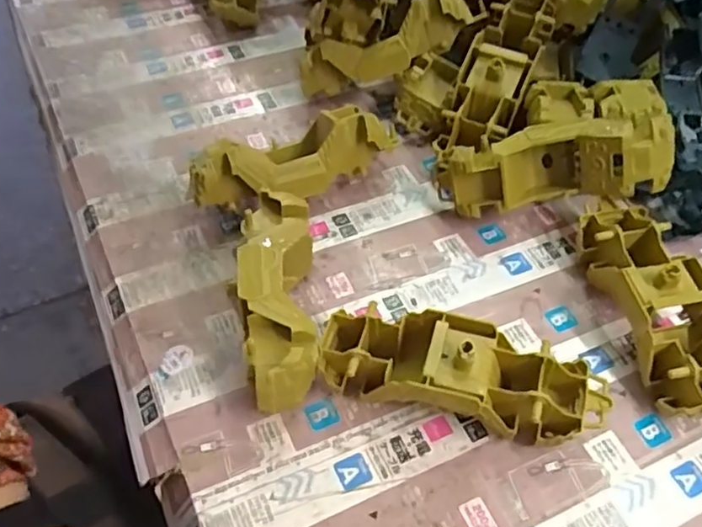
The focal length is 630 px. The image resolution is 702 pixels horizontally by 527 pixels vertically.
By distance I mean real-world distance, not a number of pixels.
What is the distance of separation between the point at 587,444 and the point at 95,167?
18.28 inches

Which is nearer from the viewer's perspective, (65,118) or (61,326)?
(65,118)

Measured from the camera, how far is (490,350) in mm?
387

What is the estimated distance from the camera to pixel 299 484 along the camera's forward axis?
374mm

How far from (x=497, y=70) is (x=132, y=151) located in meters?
0.331

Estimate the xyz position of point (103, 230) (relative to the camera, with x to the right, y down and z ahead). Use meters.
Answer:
(-0.204, -0.026, 0.519)

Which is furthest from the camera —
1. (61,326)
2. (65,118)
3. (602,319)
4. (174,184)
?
(61,326)

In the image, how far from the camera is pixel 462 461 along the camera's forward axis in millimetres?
385

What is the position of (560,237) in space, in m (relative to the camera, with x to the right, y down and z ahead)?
(0.170, -0.019, 0.513)

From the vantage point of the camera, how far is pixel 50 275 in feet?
4.643

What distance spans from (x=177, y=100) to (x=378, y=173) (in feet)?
0.752

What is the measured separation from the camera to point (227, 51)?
0.711 m

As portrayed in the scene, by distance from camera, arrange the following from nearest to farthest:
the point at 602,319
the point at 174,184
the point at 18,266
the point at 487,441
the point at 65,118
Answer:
the point at 487,441 < the point at 602,319 < the point at 174,184 < the point at 65,118 < the point at 18,266

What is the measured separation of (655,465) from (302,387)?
23.0cm

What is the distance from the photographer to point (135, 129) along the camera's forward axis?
0.606 m

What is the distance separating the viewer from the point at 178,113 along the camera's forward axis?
2.066 feet

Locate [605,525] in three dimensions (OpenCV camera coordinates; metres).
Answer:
(0.153, 0.158, 0.361)

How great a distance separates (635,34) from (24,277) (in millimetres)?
1340

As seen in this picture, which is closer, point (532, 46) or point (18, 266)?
point (532, 46)

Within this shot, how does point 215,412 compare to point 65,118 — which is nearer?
point 215,412

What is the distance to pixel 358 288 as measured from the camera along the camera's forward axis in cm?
47.9

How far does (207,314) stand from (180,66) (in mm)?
345

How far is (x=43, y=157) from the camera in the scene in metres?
1.751
